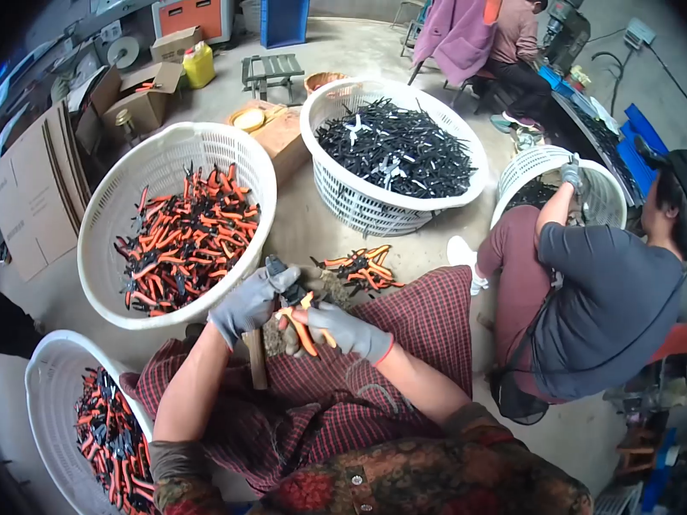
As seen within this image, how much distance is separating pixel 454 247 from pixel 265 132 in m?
0.832

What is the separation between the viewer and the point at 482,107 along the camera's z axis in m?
1.588

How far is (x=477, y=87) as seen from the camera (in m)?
1.665

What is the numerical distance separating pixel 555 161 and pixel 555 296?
19.30 inches

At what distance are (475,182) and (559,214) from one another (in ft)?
1.129

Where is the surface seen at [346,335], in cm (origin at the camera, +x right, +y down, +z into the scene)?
(0.3, 10.7, 35.4)

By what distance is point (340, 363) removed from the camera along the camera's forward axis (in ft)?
1.767

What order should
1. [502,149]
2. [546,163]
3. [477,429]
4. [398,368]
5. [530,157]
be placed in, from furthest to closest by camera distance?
[502,149] → [530,157] → [546,163] → [398,368] → [477,429]

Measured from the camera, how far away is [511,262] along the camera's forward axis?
58.7 cm

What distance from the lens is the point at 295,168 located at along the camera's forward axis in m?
1.038

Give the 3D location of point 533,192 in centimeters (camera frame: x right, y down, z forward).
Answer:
(86.2, -30.9, 95.9)

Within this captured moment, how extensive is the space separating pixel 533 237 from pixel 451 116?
26.31 inches

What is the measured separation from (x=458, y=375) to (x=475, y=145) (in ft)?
2.736

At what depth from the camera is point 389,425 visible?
1.282ft

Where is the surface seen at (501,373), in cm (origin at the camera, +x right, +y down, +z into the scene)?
(41.8, 30.6, 56.0)

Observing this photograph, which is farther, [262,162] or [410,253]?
[410,253]

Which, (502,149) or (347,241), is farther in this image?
(502,149)

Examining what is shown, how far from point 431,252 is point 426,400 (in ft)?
2.426

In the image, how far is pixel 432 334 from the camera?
0.469 meters

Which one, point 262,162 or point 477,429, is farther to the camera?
point 262,162

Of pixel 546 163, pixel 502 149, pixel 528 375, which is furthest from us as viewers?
pixel 502 149

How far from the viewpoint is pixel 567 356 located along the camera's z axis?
1.249 ft

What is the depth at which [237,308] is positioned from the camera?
31.3cm
